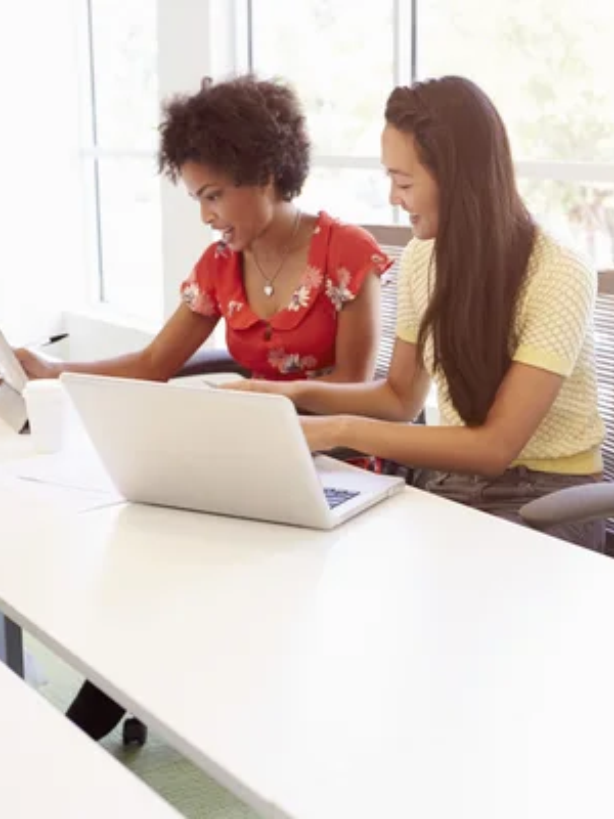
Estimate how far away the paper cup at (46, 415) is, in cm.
193.0
